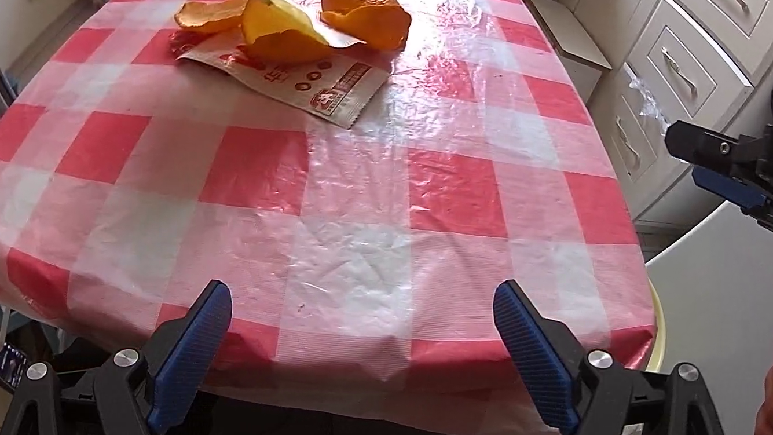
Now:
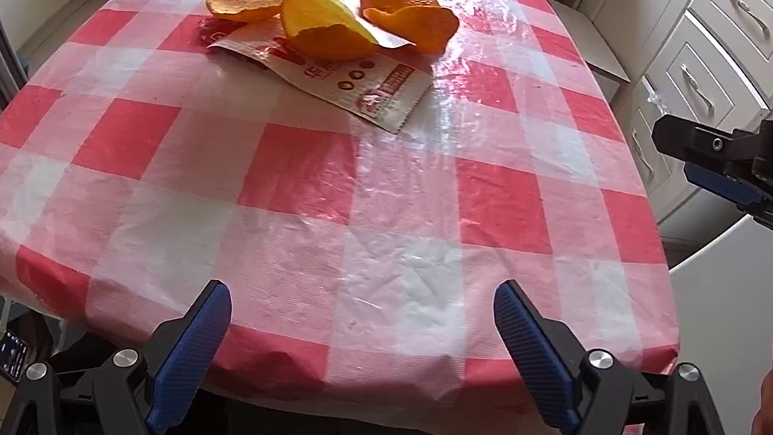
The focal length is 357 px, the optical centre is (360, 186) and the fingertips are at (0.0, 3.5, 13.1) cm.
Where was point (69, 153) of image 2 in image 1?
[52, 163]
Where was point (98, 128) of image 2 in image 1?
[77, 139]
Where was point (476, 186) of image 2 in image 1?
[428, 174]
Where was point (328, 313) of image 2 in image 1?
[277, 297]
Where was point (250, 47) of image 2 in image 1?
[214, 57]
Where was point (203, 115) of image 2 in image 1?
[171, 123]
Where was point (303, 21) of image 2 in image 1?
[261, 29]
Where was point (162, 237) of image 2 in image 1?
[132, 234]
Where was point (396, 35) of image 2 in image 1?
[350, 35]
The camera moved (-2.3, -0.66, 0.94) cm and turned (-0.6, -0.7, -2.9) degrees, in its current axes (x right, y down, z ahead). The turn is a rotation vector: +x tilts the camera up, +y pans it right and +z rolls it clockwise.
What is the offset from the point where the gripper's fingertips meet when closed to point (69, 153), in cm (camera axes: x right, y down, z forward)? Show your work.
Same point in image 1: (52, 163)
Lens distortion: too large to triangulate
Estimated depth ≈ 15.7 cm
Right of the camera ≈ -17.1 cm
Down from the camera ≈ -2.0 cm
Offset = (right, down, depth) − fingertips = (-17.1, -2.0, 15.7) − (0.0, 3.5, 13.1) = (-17.1, -5.5, 2.6) cm
Between the fingers? no
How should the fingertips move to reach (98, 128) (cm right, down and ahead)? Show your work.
Same point in image 1: (77, 139)
Lens distortion: too large to triangulate
Estimated depth ≈ 17.1 cm
Right of the camera ≈ -15.8 cm
Down from the camera ≈ -3.5 cm
Offset = (right, down, depth) − fingertips = (-15.8, -3.5, 17.1) − (0.0, 3.5, 13.1) = (-15.8, -7.0, 4.0) cm
Between the fingers? no
